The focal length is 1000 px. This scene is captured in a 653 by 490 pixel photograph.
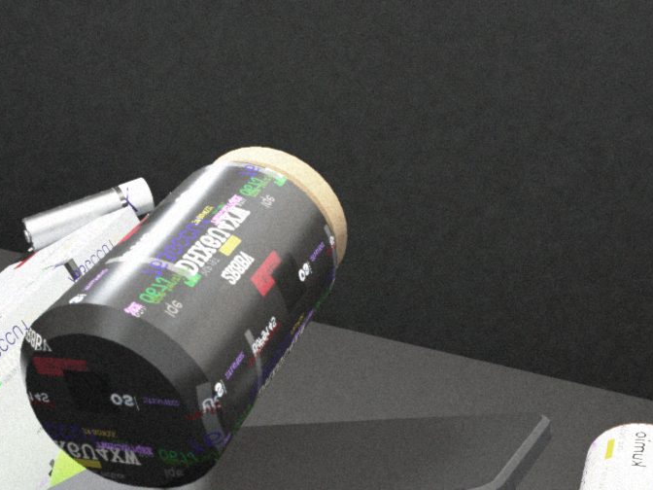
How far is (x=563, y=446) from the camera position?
50.0 centimetres

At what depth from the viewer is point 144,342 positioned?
0.893 feet

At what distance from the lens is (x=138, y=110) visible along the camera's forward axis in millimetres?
557

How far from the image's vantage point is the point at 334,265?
0.355 m

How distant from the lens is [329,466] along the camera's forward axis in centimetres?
29.9

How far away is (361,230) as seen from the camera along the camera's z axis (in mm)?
544

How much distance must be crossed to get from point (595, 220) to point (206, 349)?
0.895 feet

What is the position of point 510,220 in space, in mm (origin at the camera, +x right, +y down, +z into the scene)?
(94, -13, 508)

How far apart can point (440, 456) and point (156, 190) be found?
0.332m

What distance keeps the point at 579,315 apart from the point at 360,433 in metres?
0.227

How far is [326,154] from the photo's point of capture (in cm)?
52.8

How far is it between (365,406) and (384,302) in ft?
0.216

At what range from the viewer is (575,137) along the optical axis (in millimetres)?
474

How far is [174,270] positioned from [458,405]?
0.270m

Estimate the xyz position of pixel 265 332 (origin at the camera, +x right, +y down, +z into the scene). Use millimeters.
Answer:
(-18, 26, 305)

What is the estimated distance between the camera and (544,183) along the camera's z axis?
49.1 cm

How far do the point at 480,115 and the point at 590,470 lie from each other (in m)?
0.174

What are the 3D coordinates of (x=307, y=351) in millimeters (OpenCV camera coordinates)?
(-11, 60, 563)
